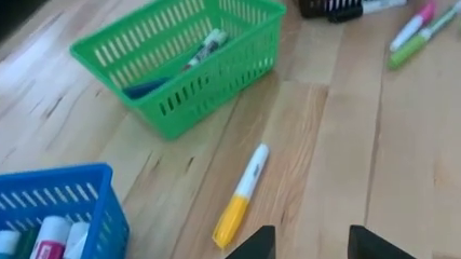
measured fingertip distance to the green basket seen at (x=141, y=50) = 29.5 cm
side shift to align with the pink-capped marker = right by 12.4 cm
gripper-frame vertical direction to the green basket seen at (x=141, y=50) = up
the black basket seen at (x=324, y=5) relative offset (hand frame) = right by 3.2 cm / up by 10.4 cm / forward by 29.8 cm
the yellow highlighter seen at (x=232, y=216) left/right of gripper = left
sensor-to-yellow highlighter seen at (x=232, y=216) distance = 23.3 cm
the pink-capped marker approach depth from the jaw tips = 27.2 cm
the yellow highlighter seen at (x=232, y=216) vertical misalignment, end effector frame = down by 4.5 cm
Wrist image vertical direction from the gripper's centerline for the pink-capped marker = up
